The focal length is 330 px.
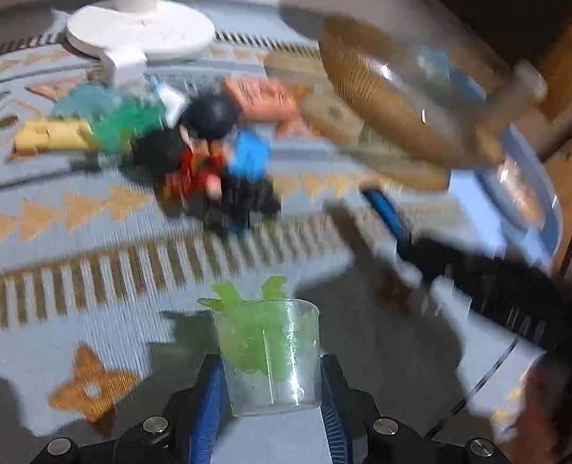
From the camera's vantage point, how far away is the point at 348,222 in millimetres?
238

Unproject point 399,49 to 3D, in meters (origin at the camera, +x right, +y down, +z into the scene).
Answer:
(0.168, -0.276, 0.411)

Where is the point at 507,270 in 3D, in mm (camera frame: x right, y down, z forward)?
(149, 20, 183)

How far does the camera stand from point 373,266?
226 millimetres

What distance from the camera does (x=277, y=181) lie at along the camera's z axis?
228mm

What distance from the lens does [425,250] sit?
184 mm

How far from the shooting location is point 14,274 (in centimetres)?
11.9

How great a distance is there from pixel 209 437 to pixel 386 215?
16.8 cm

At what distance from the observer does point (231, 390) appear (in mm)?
110

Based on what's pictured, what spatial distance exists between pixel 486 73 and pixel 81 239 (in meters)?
0.94

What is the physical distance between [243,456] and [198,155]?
0.497ft

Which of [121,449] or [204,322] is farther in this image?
[204,322]

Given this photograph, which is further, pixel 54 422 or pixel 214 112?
pixel 214 112

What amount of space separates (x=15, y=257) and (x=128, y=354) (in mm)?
79

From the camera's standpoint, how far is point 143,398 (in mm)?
120

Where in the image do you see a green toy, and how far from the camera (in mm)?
(256, 334), 111 mm

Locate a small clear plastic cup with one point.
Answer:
[270,358]

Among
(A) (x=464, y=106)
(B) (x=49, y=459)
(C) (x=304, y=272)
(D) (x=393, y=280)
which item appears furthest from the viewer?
(A) (x=464, y=106)

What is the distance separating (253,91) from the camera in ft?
0.80
